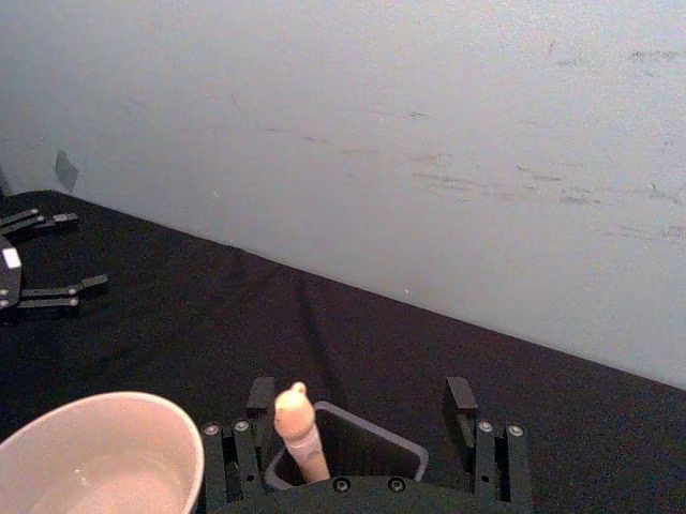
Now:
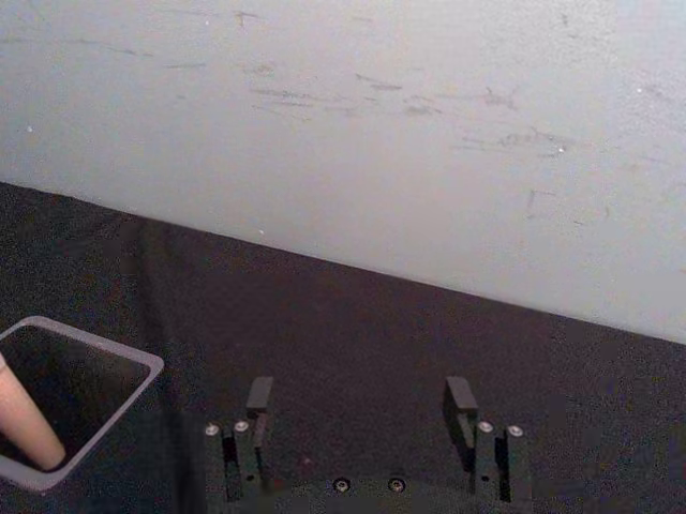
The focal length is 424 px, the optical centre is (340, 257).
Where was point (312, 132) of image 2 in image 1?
[468, 211]
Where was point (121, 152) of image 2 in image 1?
[289, 216]
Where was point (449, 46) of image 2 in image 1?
[614, 147]
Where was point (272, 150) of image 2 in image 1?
[428, 224]
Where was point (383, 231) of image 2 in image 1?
[527, 301]
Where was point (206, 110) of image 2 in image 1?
[371, 188]
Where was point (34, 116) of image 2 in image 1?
[221, 183]
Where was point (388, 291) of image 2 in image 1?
[532, 359]
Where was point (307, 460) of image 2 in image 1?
out of view
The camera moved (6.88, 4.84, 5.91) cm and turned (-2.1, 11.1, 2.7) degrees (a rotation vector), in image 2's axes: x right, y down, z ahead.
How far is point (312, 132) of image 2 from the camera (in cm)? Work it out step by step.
Same point in image 1: (468, 211)
Lens distortion: small
Corrected for the turn = (468, 211) rotated by (2.1, -11.1, -2.7) degrees = (380, 193)
Shift in x = 380 - 312 = 68 px
Pixels from centre = 380 - 340 = 40 px
Depth = (focal length * move right - pixels from centre * move ahead) / shift = (424 * 6.88 - 40 * 5.91) / 68 = (2917.12 - 236.4) / 68 = 2680.72 / 68 = 39.4 cm
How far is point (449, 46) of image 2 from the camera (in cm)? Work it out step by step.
Same point in image 1: (614, 147)
Lens distortion: small
Corrected for the turn = (614, 147) rotated by (2.1, -11.1, -2.7) degrees = (506, 132)
Shift in y = 132 - 46 = 86 px
Pixels from centre = 132 - 257 = -125 px
Depth = (focal length * move down - pixels from centre * move ahead) / shift = (424 * 4.84 - (-125) * 5.91) / 86 = (2052.16 - (-738.75)) / 86 = 2790.91 / 86 = 32.5 cm
